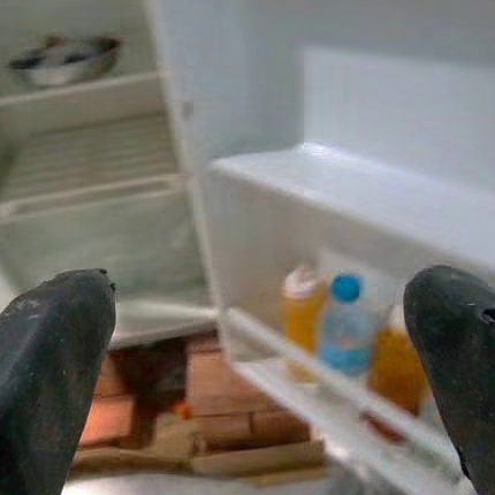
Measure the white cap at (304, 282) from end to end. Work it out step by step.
Real size ≈ 4.2 cm
Opposite edges: (284, 282), (320, 282)
Apparent size = 320 − 284 = 36 px
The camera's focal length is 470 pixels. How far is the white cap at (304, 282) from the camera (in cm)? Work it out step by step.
Depth = focal length × real size ÷ apparent size = 470 × 4.2 ÷ 36 = 54.8 cm
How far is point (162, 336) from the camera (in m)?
0.803
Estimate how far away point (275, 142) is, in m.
0.466
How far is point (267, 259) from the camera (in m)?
0.562
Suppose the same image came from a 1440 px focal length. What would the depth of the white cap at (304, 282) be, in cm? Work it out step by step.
Depth = focal length × real size ÷ apparent size = 1440 × 4.2 ÷ 36 = 168.0 cm
